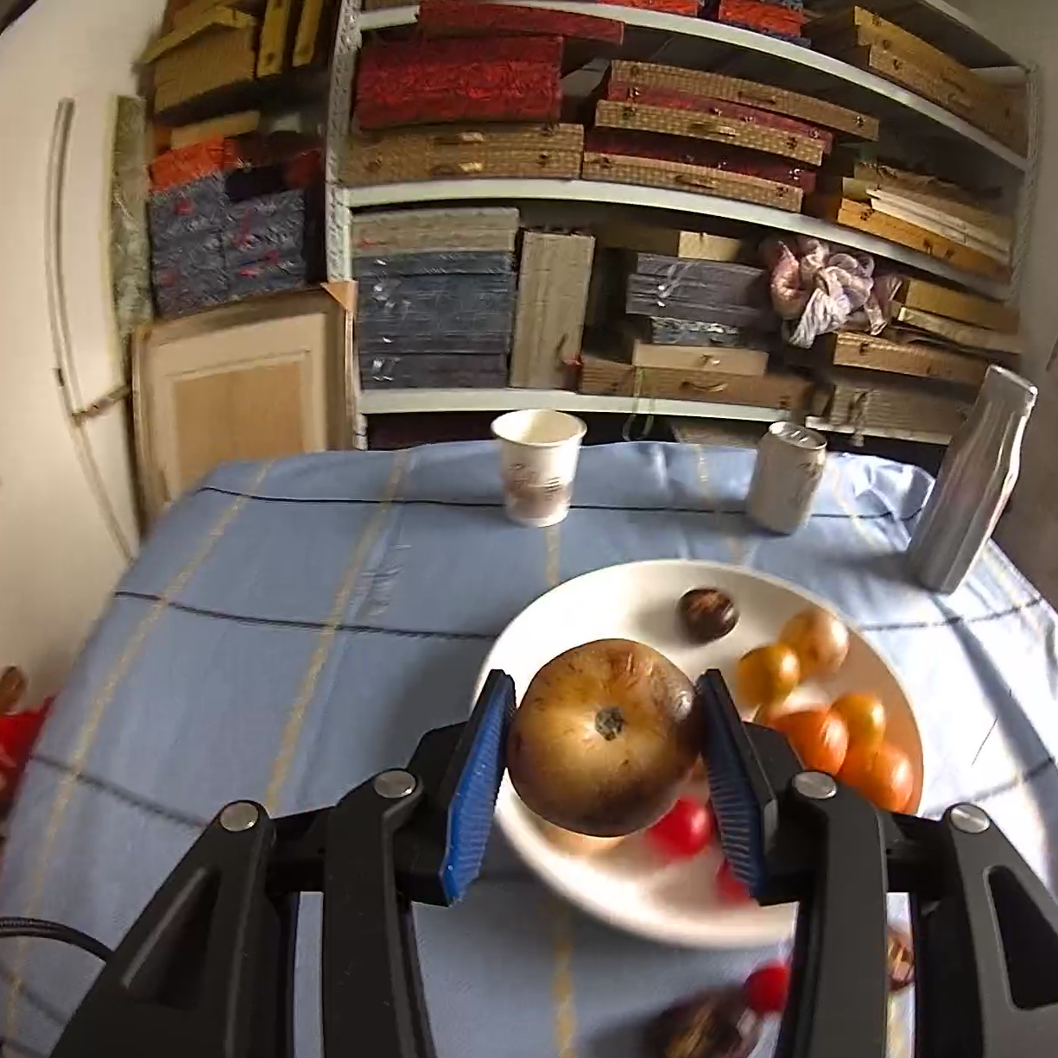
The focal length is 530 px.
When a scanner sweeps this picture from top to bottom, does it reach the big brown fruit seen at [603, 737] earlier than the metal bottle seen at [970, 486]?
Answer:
No.
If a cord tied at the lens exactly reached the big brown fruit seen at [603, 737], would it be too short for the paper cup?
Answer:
Yes.
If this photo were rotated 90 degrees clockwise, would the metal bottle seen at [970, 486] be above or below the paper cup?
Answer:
Below.
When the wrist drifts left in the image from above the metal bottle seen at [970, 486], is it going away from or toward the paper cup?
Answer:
Toward.
